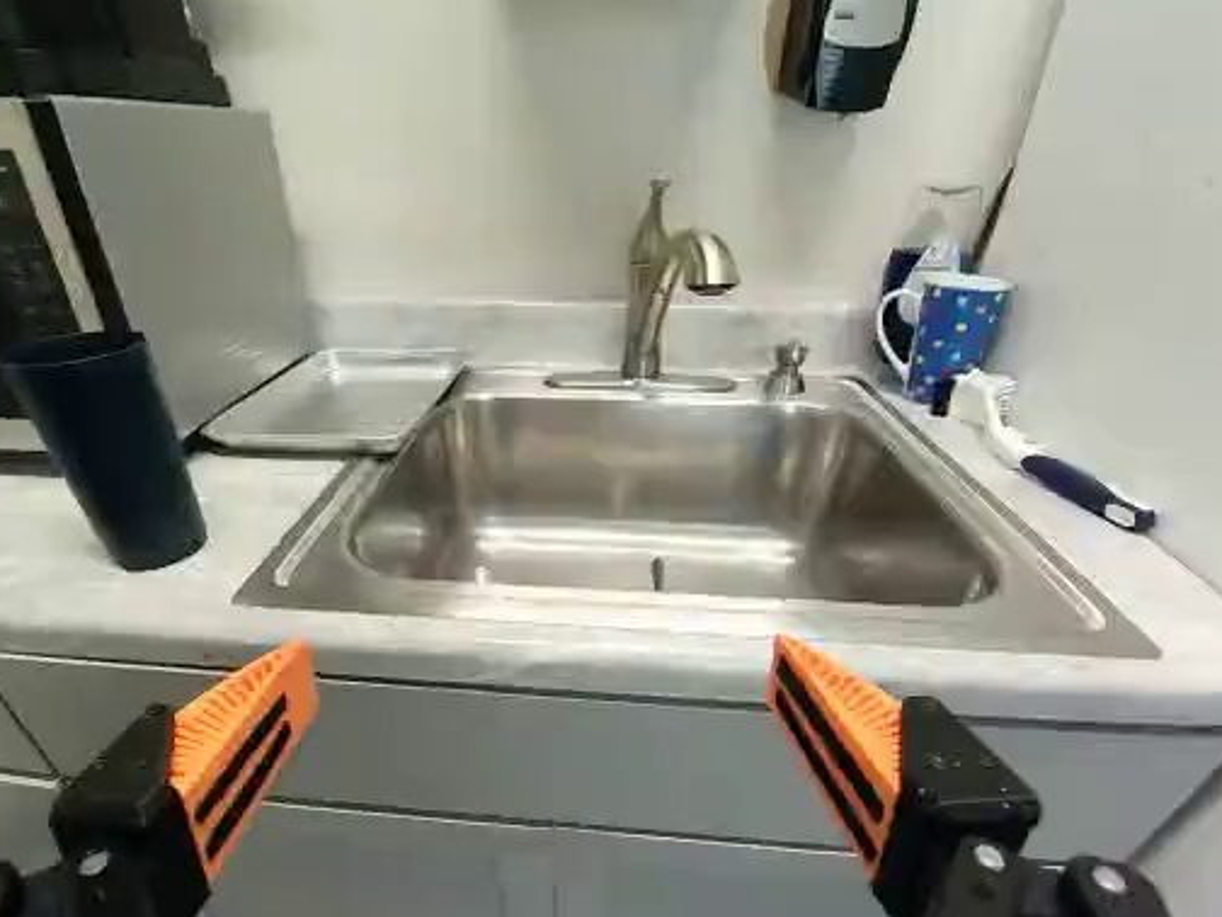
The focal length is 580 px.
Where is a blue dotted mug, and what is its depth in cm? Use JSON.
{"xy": [958, 323], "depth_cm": 67.5}
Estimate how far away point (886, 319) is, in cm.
75.9
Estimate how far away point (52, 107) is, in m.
0.43
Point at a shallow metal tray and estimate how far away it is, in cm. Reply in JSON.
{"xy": [335, 401], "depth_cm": 76.3}
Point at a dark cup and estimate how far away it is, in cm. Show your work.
Pixel: (110, 447)
Edge pixels: (68, 339), (150, 567)
Apparent span = √((150 − 68)² + (567 − 339)²) = 242 px
Real span ≈ 17.9 cm
Depth = focal length × real span / apparent span = 580 × 17.9 / 242 = 42.9 cm
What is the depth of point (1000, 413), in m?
0.66
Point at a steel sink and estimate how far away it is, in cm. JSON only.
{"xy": [672, 498], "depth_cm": 81.9}
